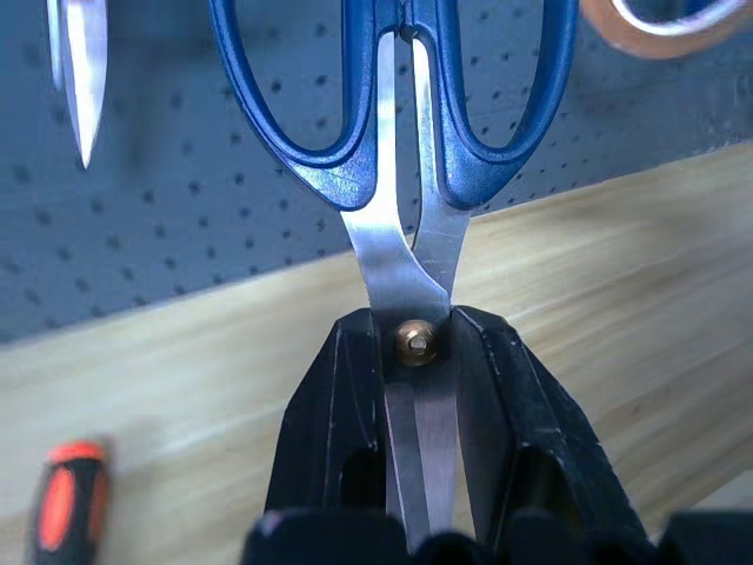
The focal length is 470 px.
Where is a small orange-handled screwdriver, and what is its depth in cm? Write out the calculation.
Position in the image: (74, 489)
Edges: (38, 498), (106, 510)
Size in the image = sqrt((106 - 38)**2 + (510 - 498)**2) = 69 px
Physical size ~ 3.0 cm
Depth = focal length * physical size / size in the image = 470 * 3.0 / 69 = 20.4 cm
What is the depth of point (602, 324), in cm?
30.9
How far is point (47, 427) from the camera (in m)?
0.247
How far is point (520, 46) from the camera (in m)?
0.283
